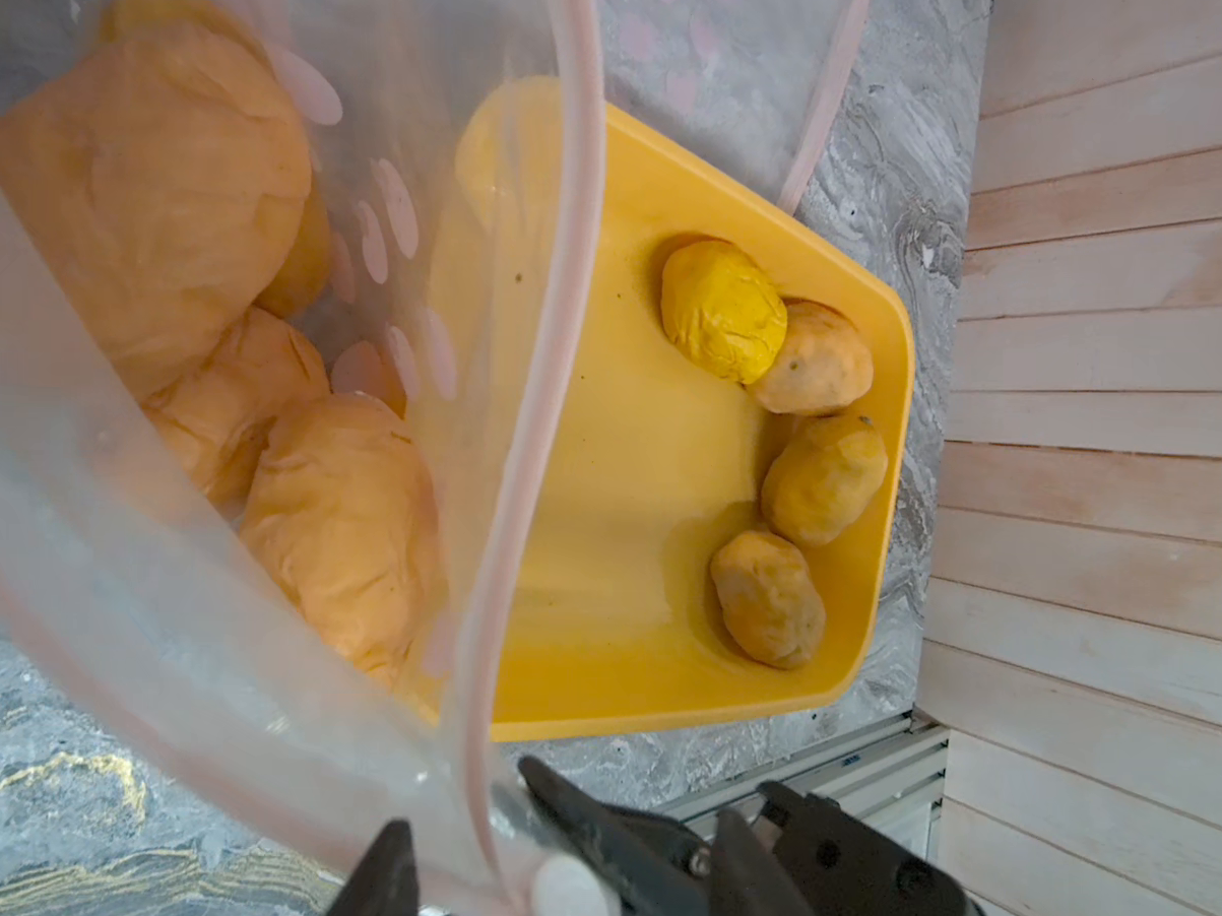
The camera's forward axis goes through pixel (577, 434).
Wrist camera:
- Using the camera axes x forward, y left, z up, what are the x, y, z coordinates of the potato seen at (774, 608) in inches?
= [16.0, -5.0, -3.4]
